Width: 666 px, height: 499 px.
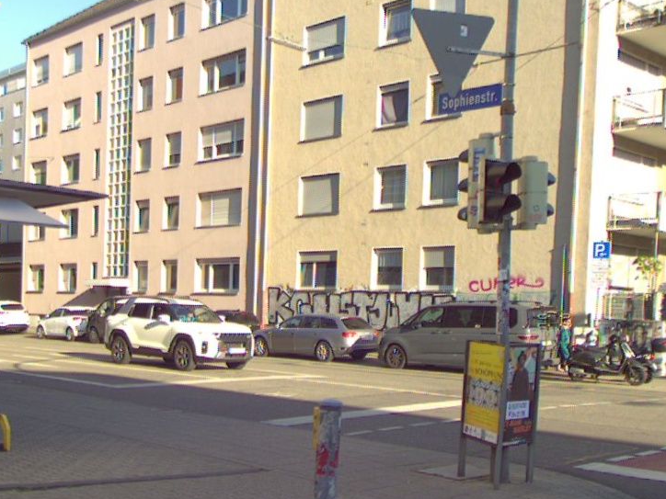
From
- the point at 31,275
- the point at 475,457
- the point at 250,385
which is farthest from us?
the point at 31,275

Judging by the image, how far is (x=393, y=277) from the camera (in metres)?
32.4

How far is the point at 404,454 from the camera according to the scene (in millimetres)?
9460

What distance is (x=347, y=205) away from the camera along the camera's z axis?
111 ft

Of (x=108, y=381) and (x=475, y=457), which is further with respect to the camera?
(x=108, y=381)

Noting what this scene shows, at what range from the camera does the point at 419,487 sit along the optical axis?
777 centimetres

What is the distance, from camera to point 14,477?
23.0 feet

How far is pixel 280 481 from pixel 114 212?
38.1 m

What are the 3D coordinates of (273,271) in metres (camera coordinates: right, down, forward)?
(-2.42, 0.85, 36.14)

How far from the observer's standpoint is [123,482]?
697 cm

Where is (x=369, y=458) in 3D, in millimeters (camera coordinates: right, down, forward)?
(345, 2011, 9147)

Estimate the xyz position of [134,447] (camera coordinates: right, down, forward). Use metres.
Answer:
(-2.01, 1.93, 8.95)

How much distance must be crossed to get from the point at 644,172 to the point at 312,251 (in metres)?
11.6

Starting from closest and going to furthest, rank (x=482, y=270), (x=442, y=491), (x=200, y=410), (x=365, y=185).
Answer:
(x=442, y=491)
(x=200, y=410)
(x=482, y=270)
(x=365, y=185)

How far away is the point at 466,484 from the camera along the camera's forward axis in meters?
7.95

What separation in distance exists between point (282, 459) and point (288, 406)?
17.0 ft

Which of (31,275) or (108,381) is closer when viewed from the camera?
(108,381)

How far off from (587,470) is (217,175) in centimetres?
3092

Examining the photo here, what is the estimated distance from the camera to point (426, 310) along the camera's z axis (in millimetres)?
25902

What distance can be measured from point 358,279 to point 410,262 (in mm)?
2344

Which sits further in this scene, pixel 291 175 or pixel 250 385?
pixel 291 175

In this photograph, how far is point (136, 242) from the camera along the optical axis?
42.3m

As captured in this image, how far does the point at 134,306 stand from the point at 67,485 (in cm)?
1717
